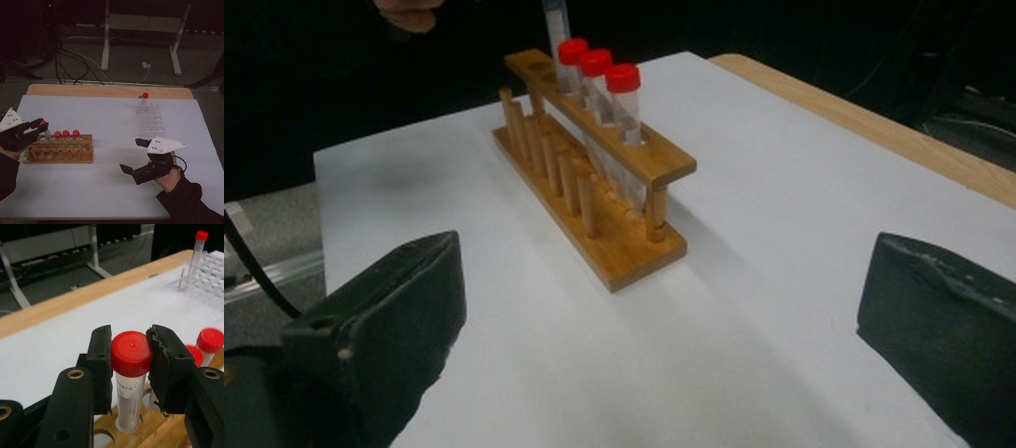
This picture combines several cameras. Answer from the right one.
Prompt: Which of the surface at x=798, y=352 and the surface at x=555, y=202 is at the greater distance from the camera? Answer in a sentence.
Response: The surface at x=555, y=202 is further.

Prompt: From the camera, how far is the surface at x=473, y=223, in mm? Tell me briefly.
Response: Estimated at 344 millimetres.

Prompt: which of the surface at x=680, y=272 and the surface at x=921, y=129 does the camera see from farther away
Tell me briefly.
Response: The surface at x=921, y=129, by depth.

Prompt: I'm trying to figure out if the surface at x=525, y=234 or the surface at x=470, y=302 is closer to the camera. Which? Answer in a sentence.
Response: The nearer one is the surface at x=470, y=302.

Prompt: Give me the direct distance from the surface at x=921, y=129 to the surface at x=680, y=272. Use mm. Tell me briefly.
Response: Roughly 1731 millimetres in a straight line.

